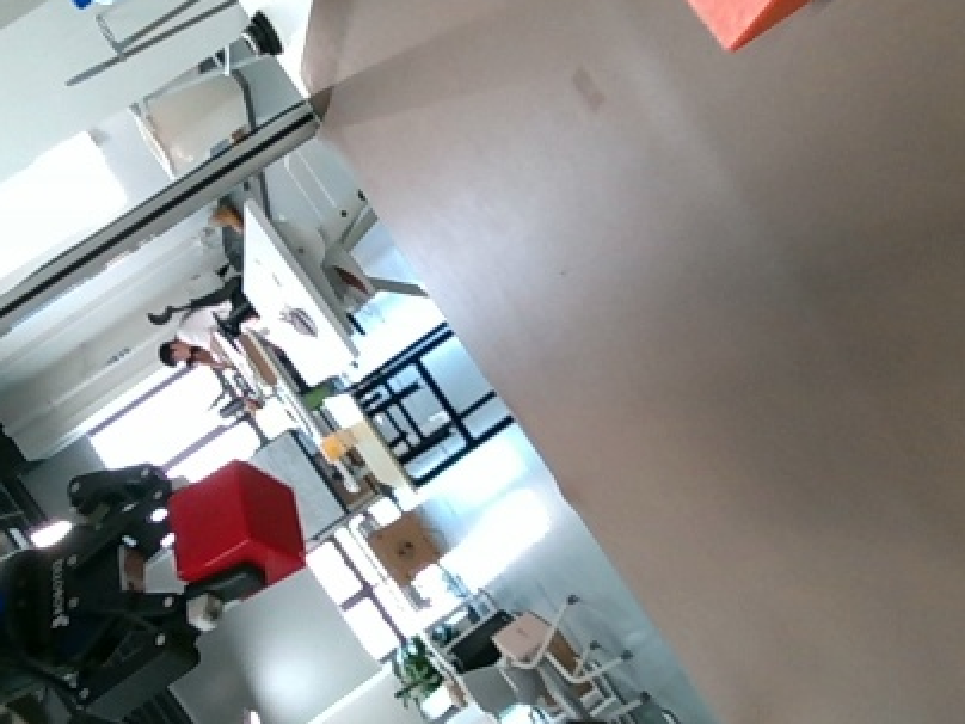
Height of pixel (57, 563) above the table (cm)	45
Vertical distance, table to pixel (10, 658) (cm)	49
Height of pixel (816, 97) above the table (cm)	0
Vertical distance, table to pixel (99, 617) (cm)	45
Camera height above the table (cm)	33
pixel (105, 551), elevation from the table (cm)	43
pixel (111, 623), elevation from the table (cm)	44
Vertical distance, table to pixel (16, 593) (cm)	48
